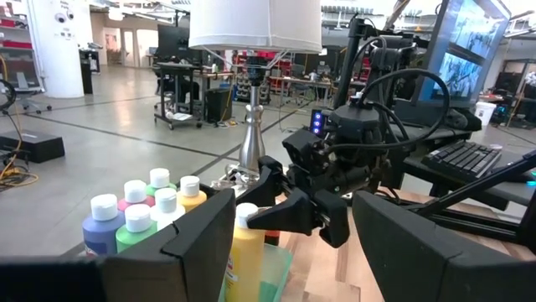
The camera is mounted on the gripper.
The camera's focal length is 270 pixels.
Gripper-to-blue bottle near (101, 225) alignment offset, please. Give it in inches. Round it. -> To point right at the blue bottle near (101, 225), I need to shift 8 in left and 5 in down.
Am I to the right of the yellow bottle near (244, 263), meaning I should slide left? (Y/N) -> Y.
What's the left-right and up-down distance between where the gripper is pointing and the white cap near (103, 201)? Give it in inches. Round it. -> In its own frame, the gripper should go toward the white cap near (103, 201) by 8 in left and 4 in down.
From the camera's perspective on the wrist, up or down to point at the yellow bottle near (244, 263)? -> In the gripper's camera frame, the direction toward the yellow bottle near (244, 263) is down.
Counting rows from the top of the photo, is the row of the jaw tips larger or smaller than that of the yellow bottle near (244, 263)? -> The row number is smaller for the jaw tips.
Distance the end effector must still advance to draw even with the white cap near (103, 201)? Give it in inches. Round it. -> Only counting the approach direction, the white cap near (103, 201) is forward of the fingertip plane by 7 in.
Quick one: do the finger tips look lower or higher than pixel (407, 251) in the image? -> In the image, the finger tips appear higher than pixel (407, 251).
